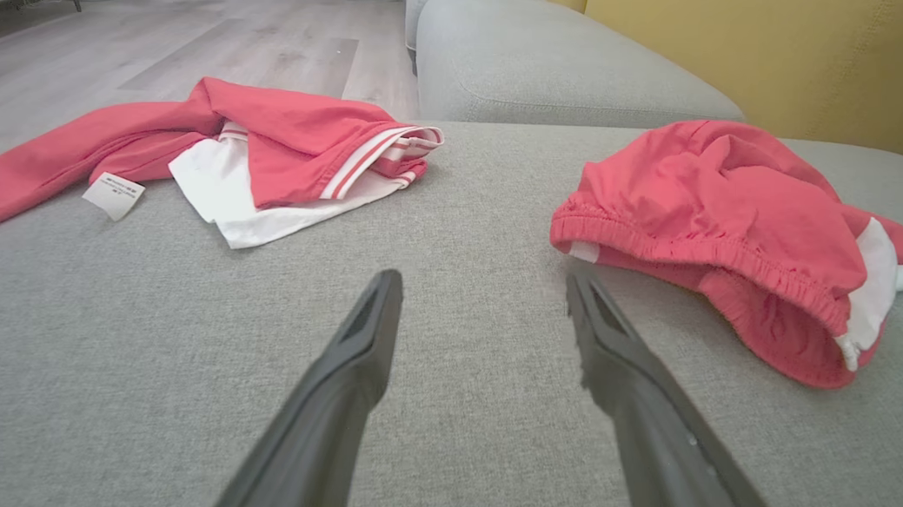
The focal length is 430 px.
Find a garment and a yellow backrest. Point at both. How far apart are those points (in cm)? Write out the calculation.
Garment: at (703, 209), depth ≈ 23.9 cm
Yellow backrest: at (831, 11), depth ≈ 67.2 cm
Offset in the image plane ≈ 58.0 cm
Depth offset = 67.2 - 23.9 = 43.3 cm
Distance = √(offset in the image plane² + depth offset²) = √(58.0² + 43.3²) = 72.4 cm
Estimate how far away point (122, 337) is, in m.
0.201
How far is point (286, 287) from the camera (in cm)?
23.3
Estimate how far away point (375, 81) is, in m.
1.731
